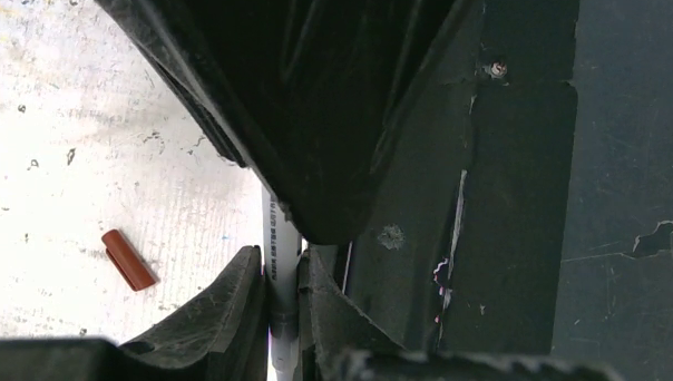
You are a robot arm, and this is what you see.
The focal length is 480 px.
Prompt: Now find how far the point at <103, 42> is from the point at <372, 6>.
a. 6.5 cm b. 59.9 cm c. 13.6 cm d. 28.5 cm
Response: d

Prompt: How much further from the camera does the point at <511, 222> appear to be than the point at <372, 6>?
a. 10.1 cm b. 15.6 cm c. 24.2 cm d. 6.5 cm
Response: c

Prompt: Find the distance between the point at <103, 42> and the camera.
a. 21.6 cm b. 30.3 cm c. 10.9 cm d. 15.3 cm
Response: b

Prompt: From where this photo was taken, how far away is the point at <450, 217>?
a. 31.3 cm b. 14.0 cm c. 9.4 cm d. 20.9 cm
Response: a

